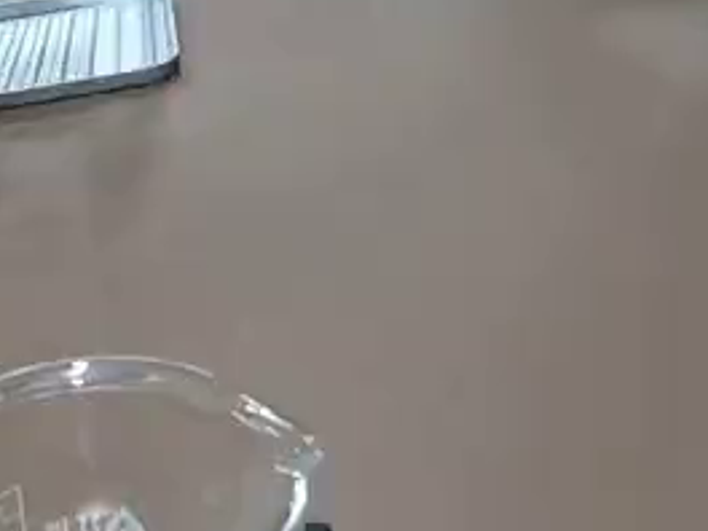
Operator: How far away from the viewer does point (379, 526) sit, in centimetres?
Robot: About 31.2 centimetres
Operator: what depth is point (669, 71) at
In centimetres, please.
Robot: About 60.8 centimetres
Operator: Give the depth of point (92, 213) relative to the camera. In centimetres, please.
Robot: About 51.4 centimetres
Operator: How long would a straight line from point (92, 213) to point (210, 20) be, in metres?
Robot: About 0.336 metres
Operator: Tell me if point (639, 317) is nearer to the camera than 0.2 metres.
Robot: No
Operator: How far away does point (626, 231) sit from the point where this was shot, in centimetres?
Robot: About 45.2 centimetres
